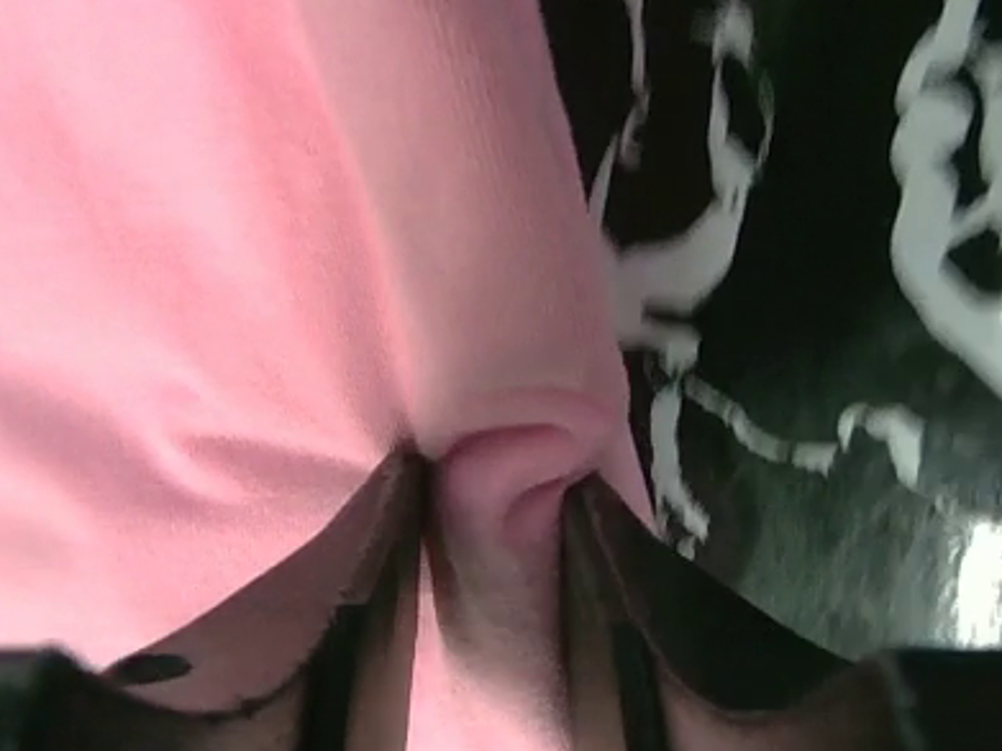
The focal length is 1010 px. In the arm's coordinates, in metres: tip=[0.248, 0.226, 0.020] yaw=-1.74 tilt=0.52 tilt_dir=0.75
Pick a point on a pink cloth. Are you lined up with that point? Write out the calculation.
Pink cloth: pixel (124, 175)
Spot straight below the gripper: (485, 482)
Offset right in the image ≈ -0.048 m
Offset up in the image ≈ 0.045 m
Image right, in the arm's axes = (cos(yaw), sin(yaw)) = (cos(-1.74), sin(-1.74)) = (-0.168, -0.986)
Image up, in the arm's axes = (-sin(yaw), cos(yaw)) = (0.986, -0.168)
Move = offset right * image right + offset up * image up = -0.048 * (-0.168, -0.986) + 0.045 * (0.986, -0.168) = (0.052, 0.040) m
Target = tip + move = (0.248, 0.226) + (0.052, 0.040) = (0.300, 0.266) m
Distance to move = sqrt(0.052^2 + 0.040^2) = 0.066 m
Lined up (within 0.02 m)? 0.066 >= 0.02, so no
